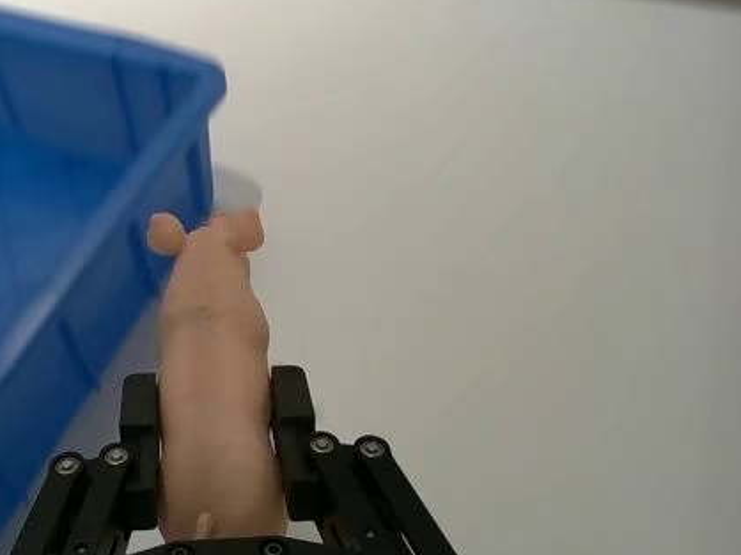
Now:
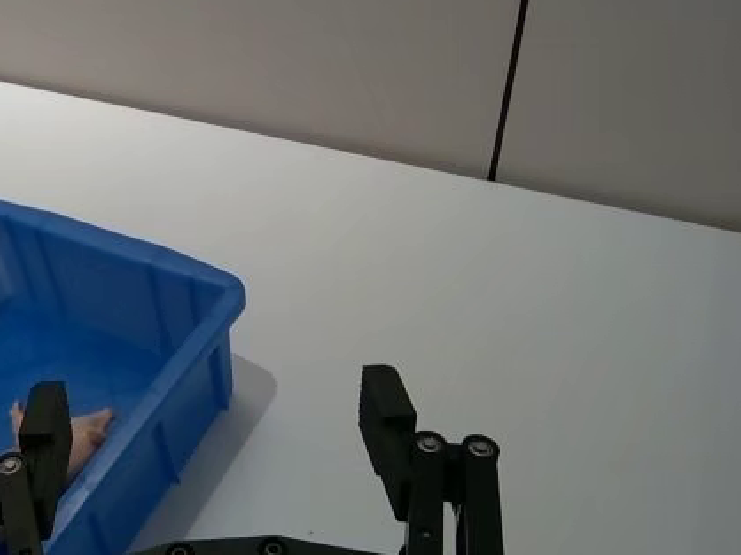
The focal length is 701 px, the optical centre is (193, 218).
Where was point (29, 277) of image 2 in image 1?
out of view
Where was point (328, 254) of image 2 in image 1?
[311, 55]
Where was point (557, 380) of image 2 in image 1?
[566, 170]
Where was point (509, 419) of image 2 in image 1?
[516, 212]
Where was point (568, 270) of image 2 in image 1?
[574, 59]
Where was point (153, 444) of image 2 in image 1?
[128, 248]
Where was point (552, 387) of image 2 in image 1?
[560, 178]
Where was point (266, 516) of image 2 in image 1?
hidden
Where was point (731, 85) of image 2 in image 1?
out of view
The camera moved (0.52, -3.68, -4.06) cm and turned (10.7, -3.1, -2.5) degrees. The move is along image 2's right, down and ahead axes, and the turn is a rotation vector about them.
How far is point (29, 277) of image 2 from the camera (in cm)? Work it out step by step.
Match in image 1: out of view, so can't triangulate
Depth by eye ≈ 41.2 cm
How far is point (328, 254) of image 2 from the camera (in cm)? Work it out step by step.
Match in image 1: (311, 55)
Lens distortion: small
With the camera's turn undone = (311, 55) rotated by (-10.7, 3.1, 2.5) degrees = (351, 194)
Parallax in y = 194 − 254 = -60 px
Pixels from centre = 194 − 218 = -24 px
Depth = (focal length × move down − pixels from centre × move ahead) / parallax = (701 × (-3.68) − (-24) × (-4.06)) / (-60) = (-2579.68 − 97.44) / (-60) = -2677.12 / (-60) = 44.6 cm
